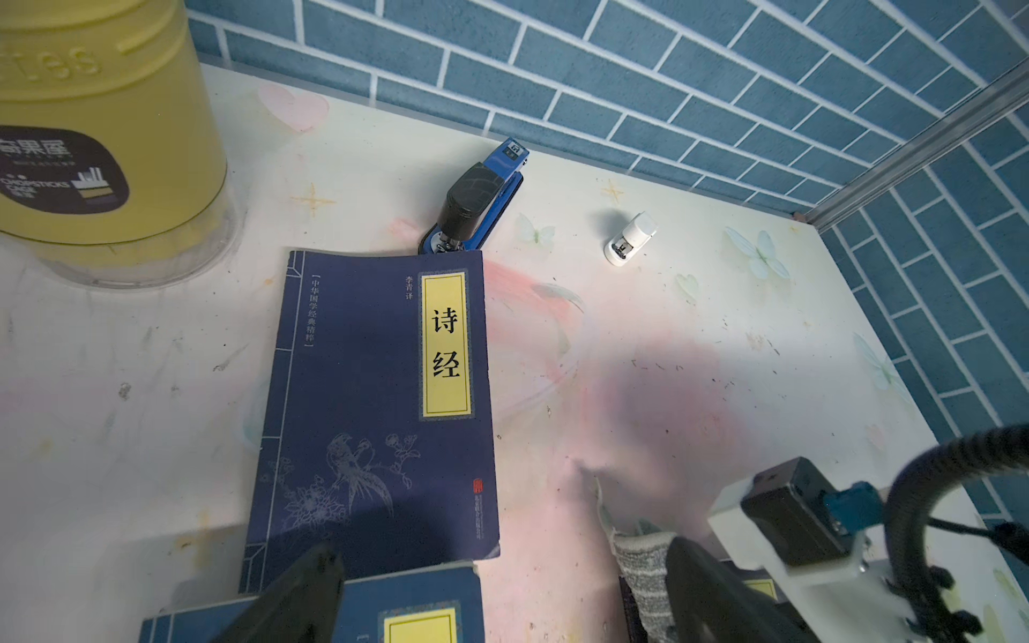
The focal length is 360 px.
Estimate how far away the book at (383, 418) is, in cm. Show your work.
Real size ≈ 12.5 cm
Edge pixels: (264, 421), (491, 416)
Apparent size = sqrt((491 - 264)^2 + (421 - 416)^2) = 227 px
Depth = focal length * real size / apparent size = 360 * 12.5 / 227 = 19.8 cm
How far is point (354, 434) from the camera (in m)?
0.209
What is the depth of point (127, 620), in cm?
15.6
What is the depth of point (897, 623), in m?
0.138
